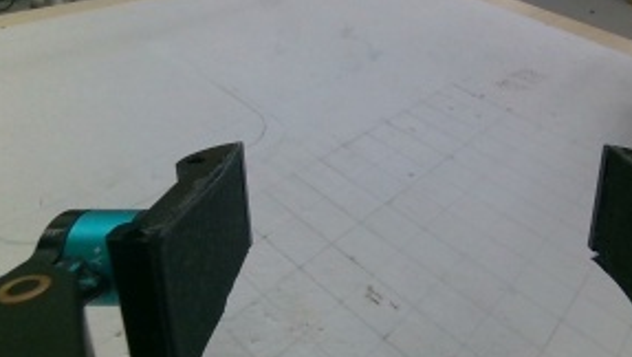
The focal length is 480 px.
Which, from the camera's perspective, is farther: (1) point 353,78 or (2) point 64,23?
(2) point 64,23

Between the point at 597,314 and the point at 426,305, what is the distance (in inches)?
2.96

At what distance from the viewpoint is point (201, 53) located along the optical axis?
0.358 metres

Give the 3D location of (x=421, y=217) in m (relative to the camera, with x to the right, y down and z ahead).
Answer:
(0.053, 0.019, 0.237)

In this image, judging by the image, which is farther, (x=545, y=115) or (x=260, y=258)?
(x=545, y=115)

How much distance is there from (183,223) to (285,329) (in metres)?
0.124

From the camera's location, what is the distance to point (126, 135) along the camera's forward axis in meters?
0.278

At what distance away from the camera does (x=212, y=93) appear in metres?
0.316

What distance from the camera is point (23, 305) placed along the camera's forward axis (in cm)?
6.3

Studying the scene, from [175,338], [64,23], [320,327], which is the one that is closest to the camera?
[175,338]

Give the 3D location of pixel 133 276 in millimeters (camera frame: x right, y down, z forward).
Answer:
(-25, 13, 70)

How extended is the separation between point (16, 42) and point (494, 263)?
1.147 feet

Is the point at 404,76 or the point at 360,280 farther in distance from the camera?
the point at 404,76

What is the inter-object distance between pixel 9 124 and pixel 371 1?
325 mm

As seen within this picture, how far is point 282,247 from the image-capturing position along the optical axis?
8.64 inches

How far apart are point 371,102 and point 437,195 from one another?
0.095 metres

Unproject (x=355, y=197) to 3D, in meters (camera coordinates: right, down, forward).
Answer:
(0.021, 0.009, 0.247)

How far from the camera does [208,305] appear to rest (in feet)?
0.279

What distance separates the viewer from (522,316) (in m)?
0.194

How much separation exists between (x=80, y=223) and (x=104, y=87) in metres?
0.259

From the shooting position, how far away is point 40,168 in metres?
0.254

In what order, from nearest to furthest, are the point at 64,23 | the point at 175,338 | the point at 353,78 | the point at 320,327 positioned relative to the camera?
the point at 175,338
the point at 320,327
the point at 353,78
the point at 64,23

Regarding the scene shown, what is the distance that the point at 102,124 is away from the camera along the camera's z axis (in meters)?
0.286
